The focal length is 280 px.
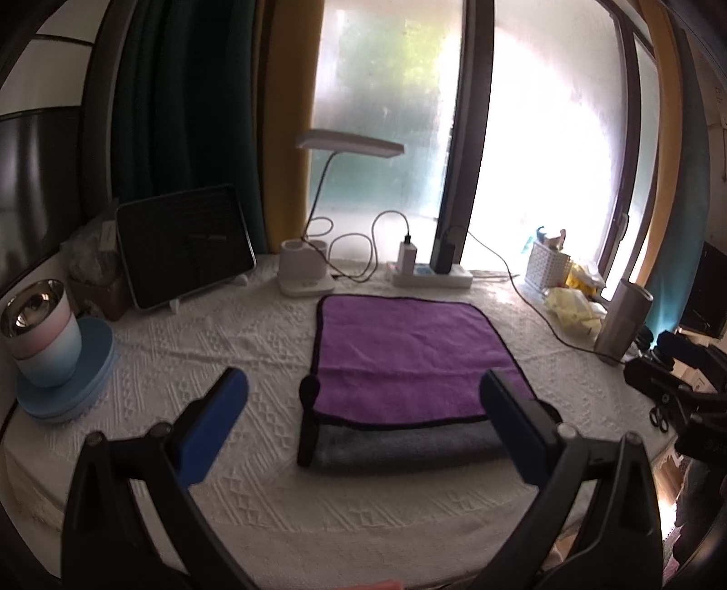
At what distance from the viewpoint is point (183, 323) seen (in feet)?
1.177

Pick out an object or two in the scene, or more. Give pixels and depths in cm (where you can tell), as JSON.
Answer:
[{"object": "blue plate", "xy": [92, 359]}, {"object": "white basket", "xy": [548, 268], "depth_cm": 56.8}, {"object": "white tablecloth", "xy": [218, 345], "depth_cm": 33.5}, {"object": "tablet", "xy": [181, 245], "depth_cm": 39.6}, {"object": "power strip", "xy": [431, 272], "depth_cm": 57.8}, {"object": "desk lamp", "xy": [309, 268], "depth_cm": 50.8}]

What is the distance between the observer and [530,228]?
76.3 cm

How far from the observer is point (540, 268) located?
1.951 ft

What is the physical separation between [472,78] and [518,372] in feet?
2.279

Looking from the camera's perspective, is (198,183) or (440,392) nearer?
(440,392)

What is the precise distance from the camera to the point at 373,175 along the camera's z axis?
667 mm

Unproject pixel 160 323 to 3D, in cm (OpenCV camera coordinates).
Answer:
(-30.9, 4.0, 34.6)

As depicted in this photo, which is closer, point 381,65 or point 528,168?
point 381,65

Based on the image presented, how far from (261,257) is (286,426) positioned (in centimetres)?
42.4

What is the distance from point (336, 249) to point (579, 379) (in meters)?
0.636

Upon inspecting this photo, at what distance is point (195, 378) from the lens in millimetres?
277

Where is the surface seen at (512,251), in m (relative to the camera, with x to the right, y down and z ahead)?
(0.493, -0.148, 0.800)

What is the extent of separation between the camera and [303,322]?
41.0 cm

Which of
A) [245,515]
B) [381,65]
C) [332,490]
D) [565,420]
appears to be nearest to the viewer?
[245,515]

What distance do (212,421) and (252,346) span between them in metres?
0.286

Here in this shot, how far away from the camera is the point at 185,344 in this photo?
322 millimetres

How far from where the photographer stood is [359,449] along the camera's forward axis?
0.729 ft
